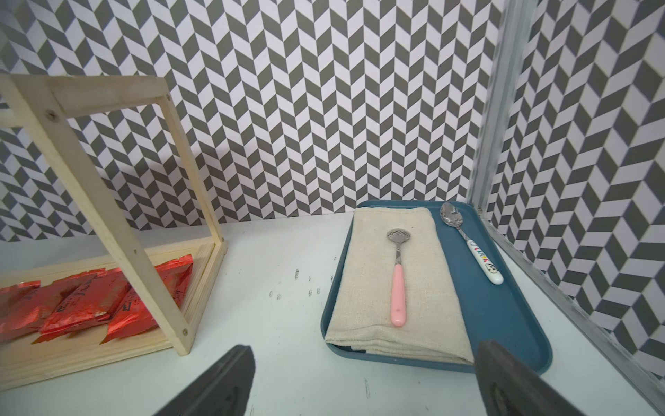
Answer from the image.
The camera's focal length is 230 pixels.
Q1. Would you need to slide right to line up with the red pouch at column 132, row 321?
A) Yes
B) No
A1. B

Q2. Suppose you drive the end effector forward by 70 millimeters. Would you still come up short of the red pouch at column 132, row 321?
A) Yes
B) No
A2. A

